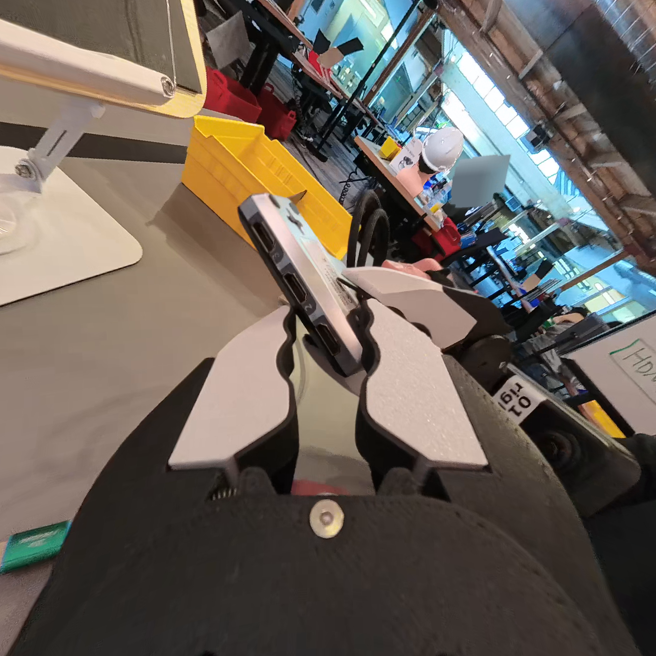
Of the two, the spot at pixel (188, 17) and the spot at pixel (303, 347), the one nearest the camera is the spot at pixel (188, 17).
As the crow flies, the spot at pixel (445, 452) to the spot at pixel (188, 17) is 38.9 centimeters.
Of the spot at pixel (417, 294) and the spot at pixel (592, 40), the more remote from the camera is the spot at pixel (592, 40).
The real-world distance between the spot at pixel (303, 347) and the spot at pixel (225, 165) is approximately 29.2 centimeters.
